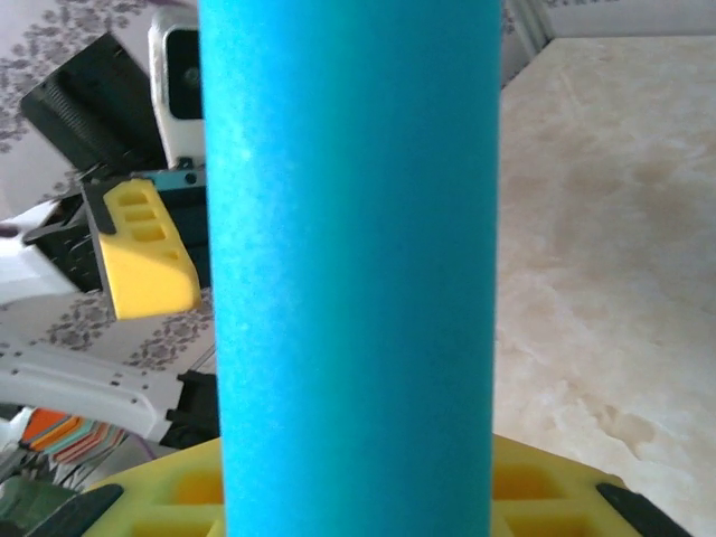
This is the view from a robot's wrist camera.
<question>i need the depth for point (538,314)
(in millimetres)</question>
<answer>approximately 446 millimetres</answer>
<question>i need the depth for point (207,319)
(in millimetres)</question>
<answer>approximately 812 millimetres</answer>
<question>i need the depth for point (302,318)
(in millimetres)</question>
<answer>approximately 45 millimetres</answer>
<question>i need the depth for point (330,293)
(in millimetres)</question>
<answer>approximately 44 millimetres</answer>
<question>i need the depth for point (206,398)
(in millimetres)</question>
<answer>approximately 499 millimetres</answer>
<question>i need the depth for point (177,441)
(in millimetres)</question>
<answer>approximately 477 millimetres</answer>
